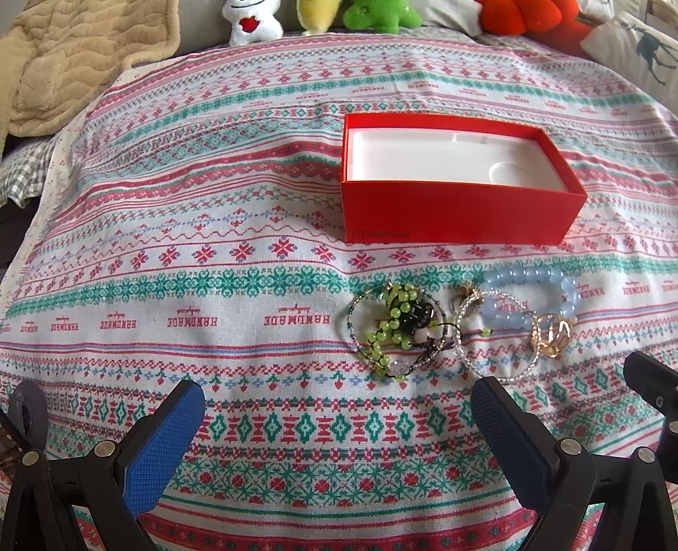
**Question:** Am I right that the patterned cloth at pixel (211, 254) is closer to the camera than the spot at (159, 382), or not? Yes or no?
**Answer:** no

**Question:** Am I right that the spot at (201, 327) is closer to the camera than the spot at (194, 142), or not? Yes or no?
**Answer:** yes

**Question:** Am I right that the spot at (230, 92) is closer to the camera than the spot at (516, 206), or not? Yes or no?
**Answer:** no

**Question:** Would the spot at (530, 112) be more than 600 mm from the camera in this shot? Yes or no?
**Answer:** no

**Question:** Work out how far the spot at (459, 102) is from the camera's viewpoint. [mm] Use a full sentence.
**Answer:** The camera is separated from the spot at (459, 102) by 323 mm.

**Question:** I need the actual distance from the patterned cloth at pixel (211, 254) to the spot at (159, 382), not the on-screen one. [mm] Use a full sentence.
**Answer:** The spot at (159, 382) lies at a distance from the patterned cloth at pixel (211, 254) of about 97 mm.

